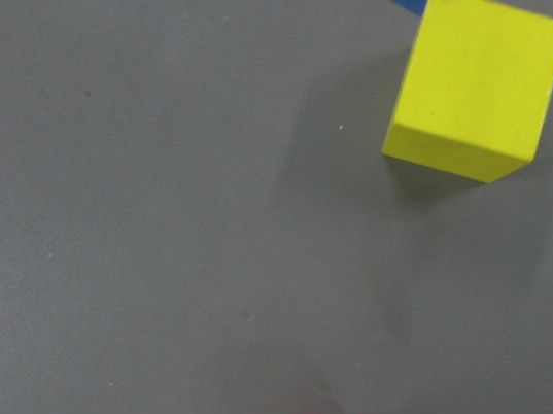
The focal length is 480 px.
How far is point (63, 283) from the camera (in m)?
0.21
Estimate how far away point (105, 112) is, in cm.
21.1
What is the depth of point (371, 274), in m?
0.20
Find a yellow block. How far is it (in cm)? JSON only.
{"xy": [477, 88], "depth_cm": 16.1}
